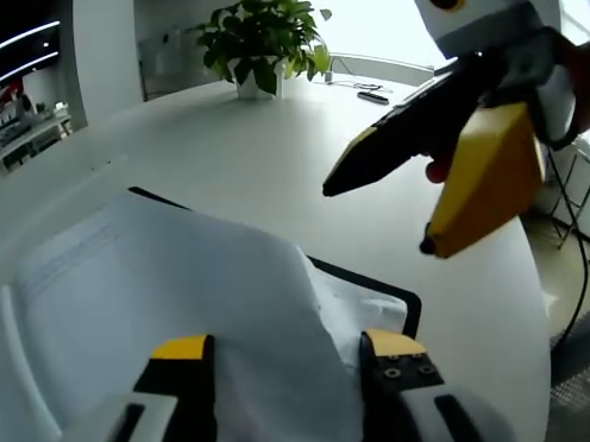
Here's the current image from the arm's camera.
The straight-line distance between the raised page near x=199, y=282 and the spot at pixel x=118, y=282 is 0.064 meters.
The raised page near x=199, y=282 sits 0.147 meters from the camera.
The direct distance between the spot at pixel x=259, y=433 and the spot at pixel x=339, y=209 works out to 0.187 meters.
